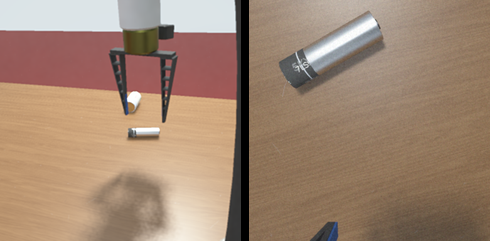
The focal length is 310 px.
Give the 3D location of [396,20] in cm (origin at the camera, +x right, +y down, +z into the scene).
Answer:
(2.0, -7.1, 22.1)

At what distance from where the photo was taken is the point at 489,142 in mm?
229

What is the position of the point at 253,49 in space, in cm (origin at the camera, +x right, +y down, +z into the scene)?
(-8.3, -5.1, 22.8)

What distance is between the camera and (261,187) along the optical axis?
24.1cm

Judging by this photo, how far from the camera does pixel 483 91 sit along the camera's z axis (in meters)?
0.224

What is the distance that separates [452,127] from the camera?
0.751 ft

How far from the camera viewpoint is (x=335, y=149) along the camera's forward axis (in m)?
0.235

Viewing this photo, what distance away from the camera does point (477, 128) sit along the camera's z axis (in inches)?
8.98

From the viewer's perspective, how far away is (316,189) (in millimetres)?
239

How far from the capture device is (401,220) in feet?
0.787

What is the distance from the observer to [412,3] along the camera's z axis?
21.9 cm
